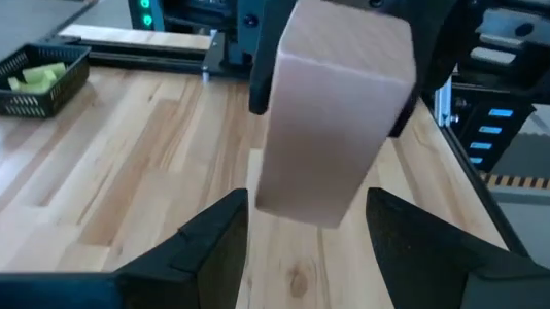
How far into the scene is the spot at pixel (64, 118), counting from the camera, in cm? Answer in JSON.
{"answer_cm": 50.6}

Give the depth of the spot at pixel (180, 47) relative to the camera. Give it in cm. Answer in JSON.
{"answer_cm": 68.0}

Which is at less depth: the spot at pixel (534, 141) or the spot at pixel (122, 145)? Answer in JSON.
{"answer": "spot at pixel (122, 145)"}

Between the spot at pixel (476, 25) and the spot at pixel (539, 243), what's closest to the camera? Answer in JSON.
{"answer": "spot at pixel (476, 25)"}

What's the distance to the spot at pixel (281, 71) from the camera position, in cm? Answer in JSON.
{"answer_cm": 8.4}

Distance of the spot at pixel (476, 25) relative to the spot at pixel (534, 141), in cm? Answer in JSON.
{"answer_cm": 243.4}

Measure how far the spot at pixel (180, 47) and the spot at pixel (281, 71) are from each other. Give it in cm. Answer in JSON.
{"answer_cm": 65.8}

